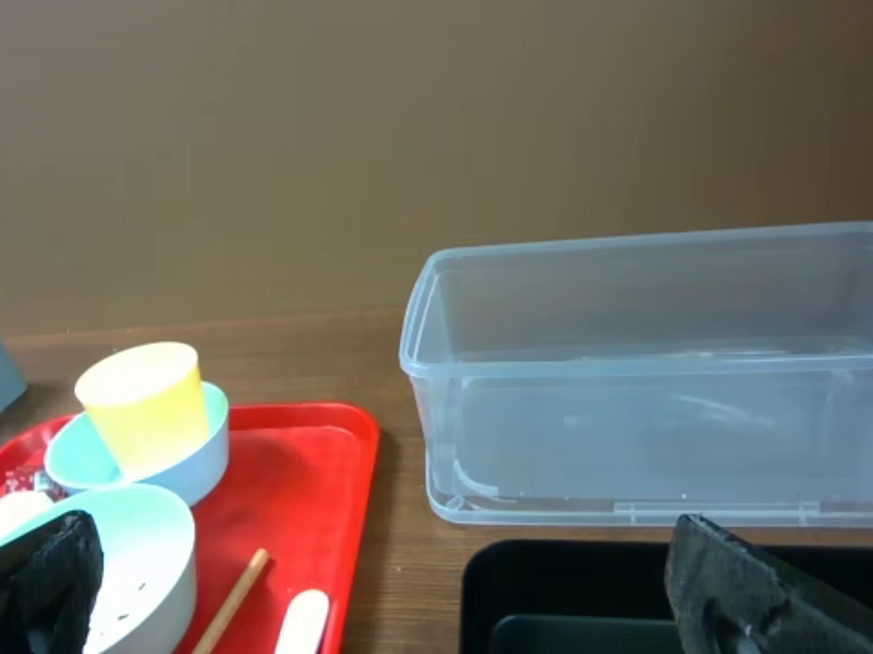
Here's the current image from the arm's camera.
Query: To get to the cup seen at (140, 389), does the black tray seen at (561, 596) need to travel up or down in the frame?
1) up
2) down
Result: 1)
Query: I need the red tray seen at (286, 505) at the black tray seen at (561, 596). Do I move it left or right in the picture?
1) right
2) left
Result: 1)
Query: where is the black tray seen at (561, 596) relative to the chopstick seen at (226, 614) in camera left/right, up/down, forward/back terms?
1) right by 16.1 cm, down by 2.0 cm and back by 2.4 cm
2) right by 16.1 cm, up by 2.0 cm and back by 2.4 cm
3) left by 16.1 cm, up by 2.0 cm and back by 2.4 cm
4) left by 16.1 cm, down by 2.0 cm and back by 2.4 cm
Result: 2)
Query: With respect to the picture, does the red tray seen at (286, 505) head down or up to reach the chopstick seen at (226, 614)?
1) down
2) up
Result: 1)
Query: Can you say whether the cup seen at (140, 389) must move left to come in line with the gripper, which is not moving?
1) Yes
2) No
Result: 2)
